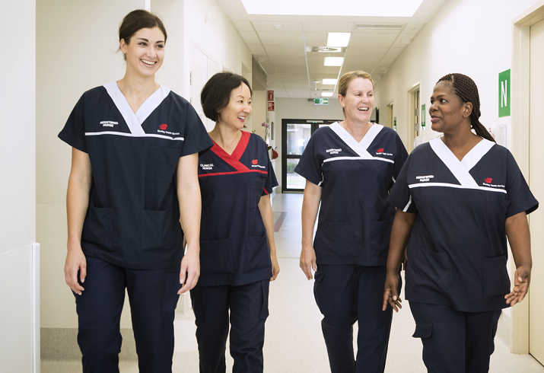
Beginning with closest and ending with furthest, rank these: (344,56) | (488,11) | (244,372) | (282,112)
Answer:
(244,372), (488,11), (344,56), (282,112)

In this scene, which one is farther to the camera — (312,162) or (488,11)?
(488,11)

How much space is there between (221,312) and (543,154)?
6.99 feet

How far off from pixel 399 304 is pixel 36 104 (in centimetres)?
225

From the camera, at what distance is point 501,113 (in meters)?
3.40

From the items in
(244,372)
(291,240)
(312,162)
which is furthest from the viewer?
(291,240)

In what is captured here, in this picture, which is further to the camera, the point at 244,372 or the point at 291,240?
the point at 291,240

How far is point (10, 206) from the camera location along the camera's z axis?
1.53m

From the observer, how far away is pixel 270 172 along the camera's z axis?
2.13 meters

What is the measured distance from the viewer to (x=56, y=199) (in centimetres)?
274

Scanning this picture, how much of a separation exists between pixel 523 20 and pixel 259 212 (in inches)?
86.4

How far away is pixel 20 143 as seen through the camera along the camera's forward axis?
156 centimetres

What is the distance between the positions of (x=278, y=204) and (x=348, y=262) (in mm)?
9703

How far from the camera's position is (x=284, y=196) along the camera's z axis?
565 inches

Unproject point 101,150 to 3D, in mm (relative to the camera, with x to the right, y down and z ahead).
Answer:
(-559, -119, 1568)

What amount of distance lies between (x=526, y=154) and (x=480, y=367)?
180 centimetres

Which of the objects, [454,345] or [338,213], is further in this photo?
[338,213]

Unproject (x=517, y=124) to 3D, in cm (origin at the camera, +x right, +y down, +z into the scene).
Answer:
(157, -40, 306)

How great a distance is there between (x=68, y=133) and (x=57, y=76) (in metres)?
1.35

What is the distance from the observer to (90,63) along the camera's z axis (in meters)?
2.74

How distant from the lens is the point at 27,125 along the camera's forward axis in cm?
160

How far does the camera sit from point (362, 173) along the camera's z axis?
6.71 ft

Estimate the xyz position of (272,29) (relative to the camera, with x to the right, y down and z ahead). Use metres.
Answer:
(0.00, -2.18, 6.62)
